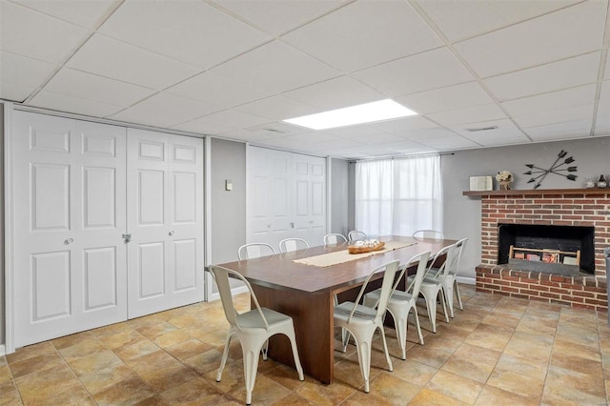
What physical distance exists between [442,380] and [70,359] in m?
3.02

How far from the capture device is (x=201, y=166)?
4391mm

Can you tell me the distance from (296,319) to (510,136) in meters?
3.68

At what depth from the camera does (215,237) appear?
4539 mm

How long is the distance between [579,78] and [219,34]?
236 cm

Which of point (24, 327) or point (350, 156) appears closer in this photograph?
point (24, 327)

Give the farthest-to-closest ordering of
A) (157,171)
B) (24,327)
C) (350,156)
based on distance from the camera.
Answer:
1. (350,156)
2. (157,171)
3. (24,327)

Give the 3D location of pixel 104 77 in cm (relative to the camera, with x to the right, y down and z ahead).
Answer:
(-137, -86, 230)

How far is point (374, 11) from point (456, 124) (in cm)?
254

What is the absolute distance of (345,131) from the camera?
13.2ft

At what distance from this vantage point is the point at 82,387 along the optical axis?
2.43m

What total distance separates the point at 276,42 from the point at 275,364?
2360 millimetres

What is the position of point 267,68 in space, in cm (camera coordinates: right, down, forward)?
(-24, -85, 212)

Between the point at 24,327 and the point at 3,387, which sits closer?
the point at 3,387

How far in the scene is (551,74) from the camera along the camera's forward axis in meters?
2.21

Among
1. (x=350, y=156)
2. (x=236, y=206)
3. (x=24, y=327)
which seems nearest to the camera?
(x=24, y=327)

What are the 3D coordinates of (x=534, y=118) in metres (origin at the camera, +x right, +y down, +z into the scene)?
(2.31, -0.85, 3.38)

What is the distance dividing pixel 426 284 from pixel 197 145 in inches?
126

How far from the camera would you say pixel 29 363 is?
2764 millimetres

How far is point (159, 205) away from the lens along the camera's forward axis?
4012 mm

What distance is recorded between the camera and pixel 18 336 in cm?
304

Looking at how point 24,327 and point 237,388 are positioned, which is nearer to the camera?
point 237,388

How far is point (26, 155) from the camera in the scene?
3.06 meters
